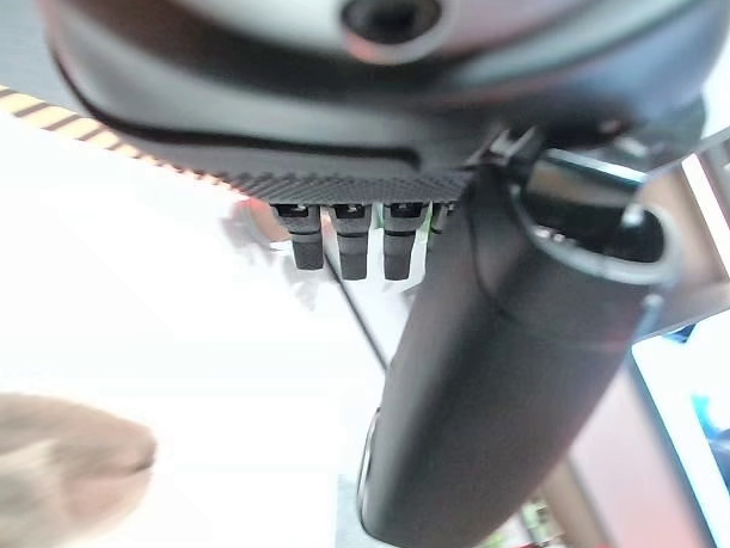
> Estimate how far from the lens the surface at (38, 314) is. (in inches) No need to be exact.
10 in
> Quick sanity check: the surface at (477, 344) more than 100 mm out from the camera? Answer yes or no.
No
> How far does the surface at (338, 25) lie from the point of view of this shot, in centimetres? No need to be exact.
4 cm
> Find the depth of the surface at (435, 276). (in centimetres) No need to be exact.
6 cm
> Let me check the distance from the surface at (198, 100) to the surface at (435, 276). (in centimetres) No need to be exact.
4 cm
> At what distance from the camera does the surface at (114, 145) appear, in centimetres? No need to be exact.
36 cm
